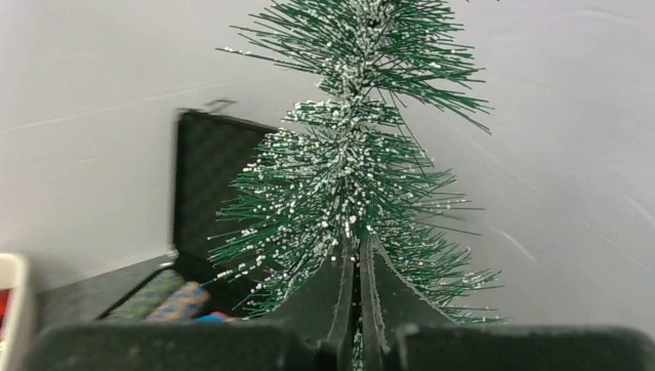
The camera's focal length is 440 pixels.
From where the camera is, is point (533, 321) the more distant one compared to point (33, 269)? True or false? False
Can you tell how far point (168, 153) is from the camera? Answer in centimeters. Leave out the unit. 63.1
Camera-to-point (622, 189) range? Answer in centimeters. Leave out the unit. 27.3
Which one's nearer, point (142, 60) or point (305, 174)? point (305, 174)
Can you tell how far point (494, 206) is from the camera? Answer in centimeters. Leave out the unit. 41.2
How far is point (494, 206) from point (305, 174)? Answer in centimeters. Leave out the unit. 31.5
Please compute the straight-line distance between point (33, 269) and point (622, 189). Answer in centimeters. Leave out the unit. 71.7
